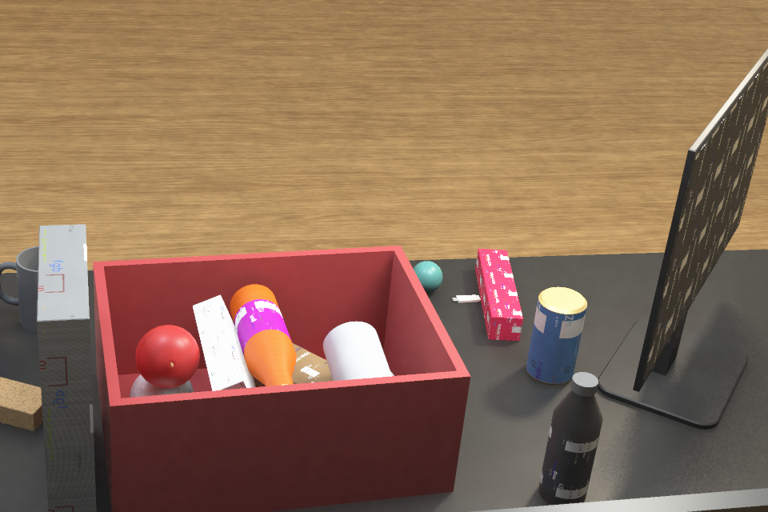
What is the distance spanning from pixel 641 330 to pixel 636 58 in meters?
2.99

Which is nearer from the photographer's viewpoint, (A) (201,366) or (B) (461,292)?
(A) (201,366)

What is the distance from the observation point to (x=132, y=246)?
3.12m

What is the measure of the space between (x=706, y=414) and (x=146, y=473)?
2.467 ft

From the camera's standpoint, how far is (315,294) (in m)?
1.64

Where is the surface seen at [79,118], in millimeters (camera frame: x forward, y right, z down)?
(3748, -921, -418)

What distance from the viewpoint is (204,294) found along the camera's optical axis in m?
1.60

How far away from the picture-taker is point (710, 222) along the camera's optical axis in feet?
5.22

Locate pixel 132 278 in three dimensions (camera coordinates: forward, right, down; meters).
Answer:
(1.558, -0.316, 0.028)

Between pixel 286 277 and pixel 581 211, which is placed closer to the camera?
pixel 286 277

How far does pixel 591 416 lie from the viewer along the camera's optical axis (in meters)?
1.42

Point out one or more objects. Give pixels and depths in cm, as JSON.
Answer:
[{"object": "can", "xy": [556, 335], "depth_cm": 165.4}, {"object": "ball", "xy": [429, 275], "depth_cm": 185.0}]

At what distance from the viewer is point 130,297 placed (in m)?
1.57

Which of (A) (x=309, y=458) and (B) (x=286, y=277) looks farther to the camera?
(B) (x=286, y=277)

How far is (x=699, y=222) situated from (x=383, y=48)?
3.10m

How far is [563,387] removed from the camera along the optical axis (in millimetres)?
1695

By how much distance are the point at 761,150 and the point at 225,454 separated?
9.902 ft

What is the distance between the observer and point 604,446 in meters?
1.59
